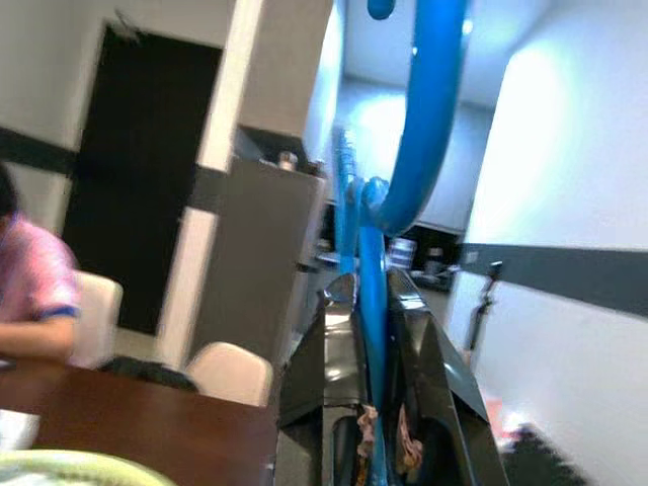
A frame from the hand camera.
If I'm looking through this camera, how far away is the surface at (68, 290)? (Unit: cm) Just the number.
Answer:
92.2
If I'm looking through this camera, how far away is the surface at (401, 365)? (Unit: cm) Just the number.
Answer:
7.2
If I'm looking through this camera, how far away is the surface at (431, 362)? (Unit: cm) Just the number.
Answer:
6.9
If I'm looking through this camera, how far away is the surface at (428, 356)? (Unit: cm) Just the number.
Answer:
7.0
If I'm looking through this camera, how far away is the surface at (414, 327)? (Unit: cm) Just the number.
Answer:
7.6
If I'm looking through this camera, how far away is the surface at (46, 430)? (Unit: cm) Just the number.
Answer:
58.2
